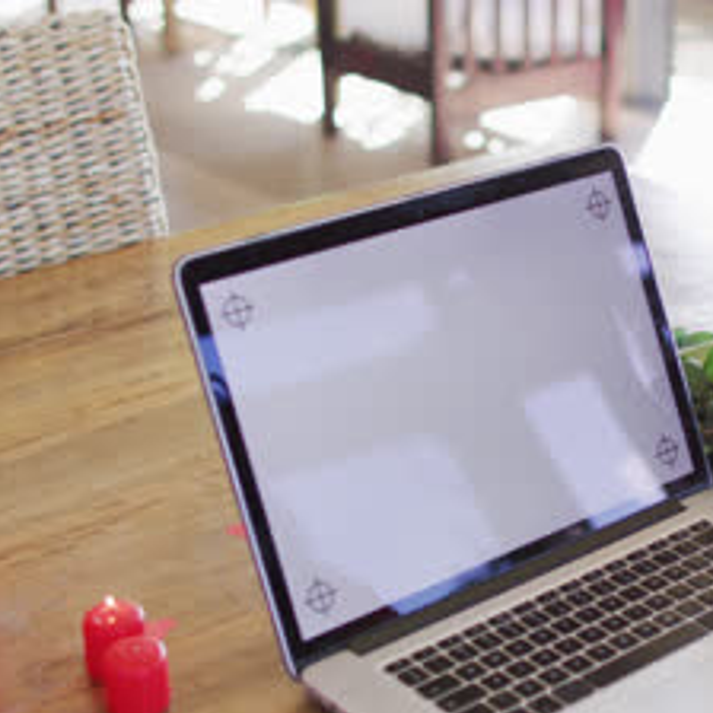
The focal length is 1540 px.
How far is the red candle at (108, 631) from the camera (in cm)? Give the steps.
Edge pixels: (142, 607), (85, 669)
True size ~ 5.0 cm
Apparent size = sqrt((142 - 85)**2 + (669 - 607)**2) = 84 px
Distance from the camera = focal length * true size / apparent size = 1540 * 5.0 / 84 = 91.7 cm
